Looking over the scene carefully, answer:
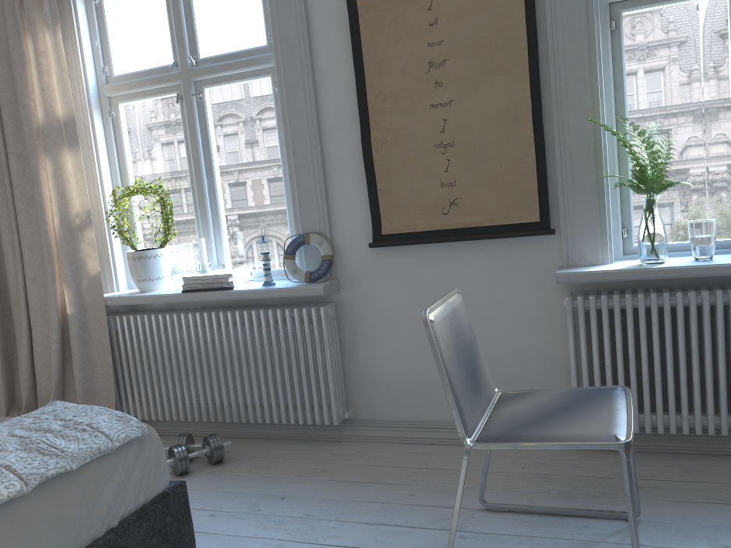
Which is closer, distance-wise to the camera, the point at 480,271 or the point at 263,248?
the point at 480,271

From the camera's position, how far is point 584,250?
107 inches

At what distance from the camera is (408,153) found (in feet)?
9.44

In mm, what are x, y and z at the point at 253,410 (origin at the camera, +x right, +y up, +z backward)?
(-530, -645, -3230)

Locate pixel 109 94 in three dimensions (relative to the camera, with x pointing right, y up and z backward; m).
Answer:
(-1.31, 0.92, -3.49)

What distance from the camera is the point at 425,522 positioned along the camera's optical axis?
2320mm

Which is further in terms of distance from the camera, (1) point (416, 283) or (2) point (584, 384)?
(1) point (416, 283)

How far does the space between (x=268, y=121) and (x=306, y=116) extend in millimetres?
307

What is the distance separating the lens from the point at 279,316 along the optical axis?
3.09 m

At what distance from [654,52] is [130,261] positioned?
251 cm

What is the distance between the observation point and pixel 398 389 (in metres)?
3.10

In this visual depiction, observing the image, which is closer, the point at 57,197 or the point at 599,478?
the point at 599,478

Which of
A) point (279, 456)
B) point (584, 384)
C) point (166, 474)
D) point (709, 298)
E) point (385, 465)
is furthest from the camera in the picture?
point (279, 456)

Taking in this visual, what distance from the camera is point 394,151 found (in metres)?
2.89

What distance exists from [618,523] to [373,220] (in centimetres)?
152

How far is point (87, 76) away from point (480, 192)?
6.81 ft

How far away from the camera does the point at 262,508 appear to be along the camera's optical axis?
8.38 feet

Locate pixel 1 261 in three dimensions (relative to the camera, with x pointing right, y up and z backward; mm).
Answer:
(-1880, 66, -3528)

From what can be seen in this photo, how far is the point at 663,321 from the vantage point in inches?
104

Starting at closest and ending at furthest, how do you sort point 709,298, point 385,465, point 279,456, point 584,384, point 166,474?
1. point 166,474
2. point 709,298
3. point 584,384
4. point 385,465
5. point 279,456

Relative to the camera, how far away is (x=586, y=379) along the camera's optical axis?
2.66 metres

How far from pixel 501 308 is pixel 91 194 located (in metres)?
2.15

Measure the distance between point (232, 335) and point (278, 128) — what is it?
0.99 meters
